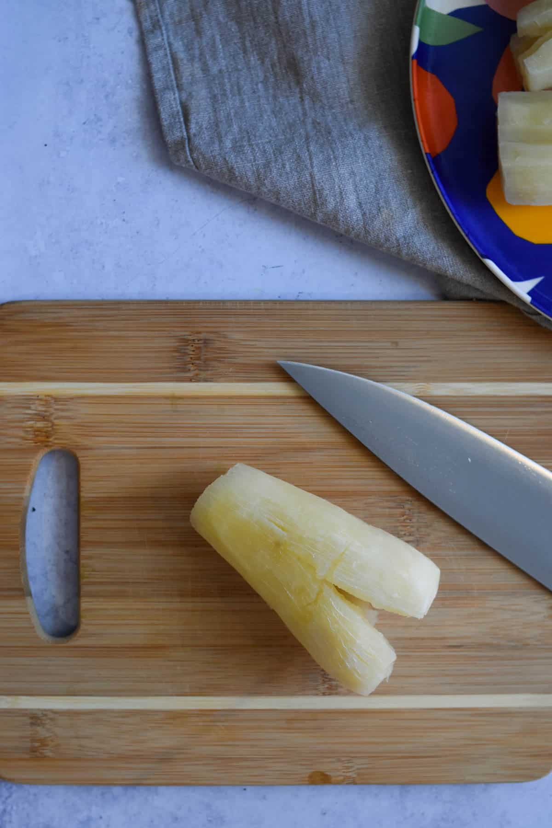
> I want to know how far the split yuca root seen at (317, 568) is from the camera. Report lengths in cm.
42.9 centimeters
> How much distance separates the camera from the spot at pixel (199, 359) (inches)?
18.4 inches
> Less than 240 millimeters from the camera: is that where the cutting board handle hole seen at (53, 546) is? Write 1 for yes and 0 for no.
0
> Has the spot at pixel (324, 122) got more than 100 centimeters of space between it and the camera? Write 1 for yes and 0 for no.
0
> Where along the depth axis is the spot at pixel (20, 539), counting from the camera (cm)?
46.1 centimeters
